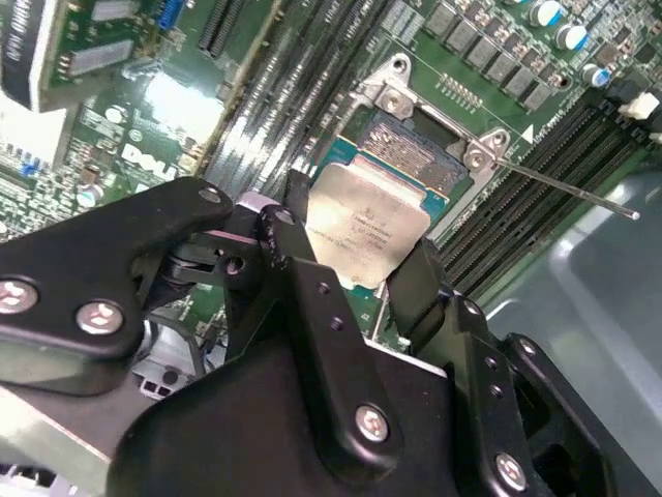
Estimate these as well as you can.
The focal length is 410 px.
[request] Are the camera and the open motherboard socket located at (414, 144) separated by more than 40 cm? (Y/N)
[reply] N.
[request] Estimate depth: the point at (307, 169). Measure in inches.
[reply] 7.6 in or so.
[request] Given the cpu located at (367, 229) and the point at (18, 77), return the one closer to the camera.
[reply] I'd say the point at (18, 77).
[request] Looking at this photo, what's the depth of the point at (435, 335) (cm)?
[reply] Around 11.6 cm.
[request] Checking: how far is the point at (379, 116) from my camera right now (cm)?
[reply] It's about 17.5 cm away.
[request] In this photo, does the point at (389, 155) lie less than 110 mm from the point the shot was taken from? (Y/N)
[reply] N.
